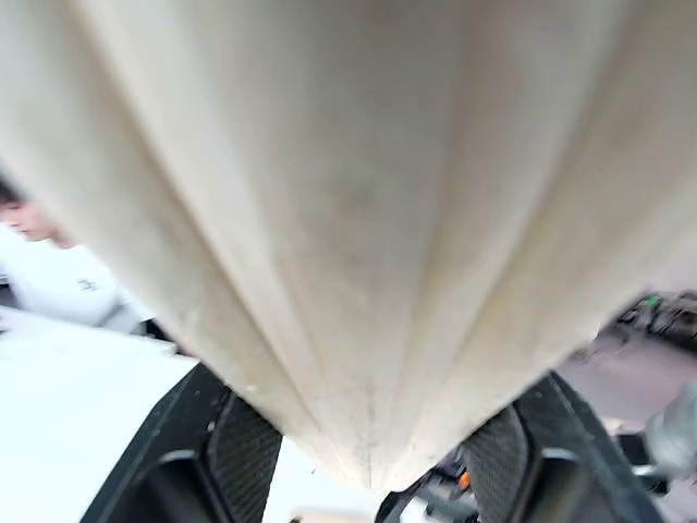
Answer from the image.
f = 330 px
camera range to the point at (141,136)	0.037 m
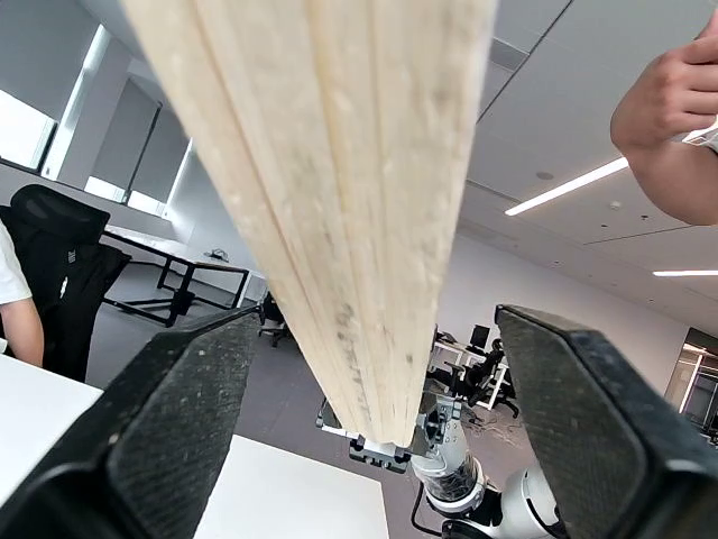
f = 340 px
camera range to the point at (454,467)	0.354 m
